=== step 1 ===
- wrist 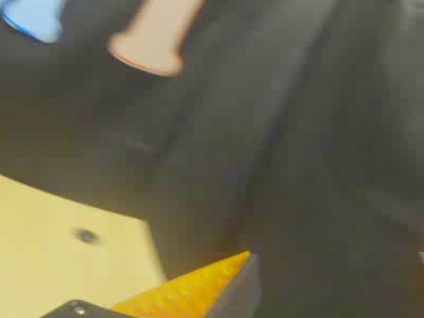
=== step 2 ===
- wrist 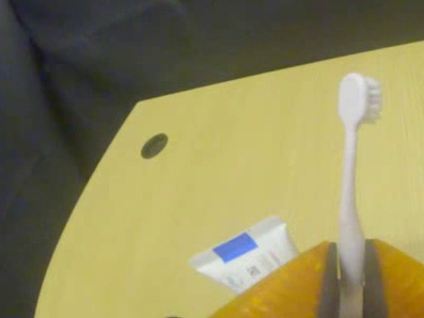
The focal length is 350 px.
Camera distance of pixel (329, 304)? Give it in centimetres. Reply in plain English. I'd estimate 9.9 centimeters.
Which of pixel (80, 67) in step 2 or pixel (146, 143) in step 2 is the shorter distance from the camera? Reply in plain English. Pixel (146, 143) in step 2 sits closer.
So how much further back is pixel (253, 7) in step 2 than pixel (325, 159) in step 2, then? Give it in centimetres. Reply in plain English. The gap is 12.2 centimeters.
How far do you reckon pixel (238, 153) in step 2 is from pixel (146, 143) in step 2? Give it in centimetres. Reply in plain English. Somewhere around 21.7 centimeters.
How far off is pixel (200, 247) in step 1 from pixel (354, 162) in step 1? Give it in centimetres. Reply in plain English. I'd say 46.7 centimeters.
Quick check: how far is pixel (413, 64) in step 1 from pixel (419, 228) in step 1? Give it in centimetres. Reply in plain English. About 35.9 centimeters apart.
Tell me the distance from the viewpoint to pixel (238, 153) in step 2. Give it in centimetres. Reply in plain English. About 45.3 centimeters from the camera.
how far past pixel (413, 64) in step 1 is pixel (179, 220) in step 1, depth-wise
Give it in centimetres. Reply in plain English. 31.4 centimeters.
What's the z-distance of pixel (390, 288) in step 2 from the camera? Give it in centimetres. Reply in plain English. Close to 9.9 centimeters.
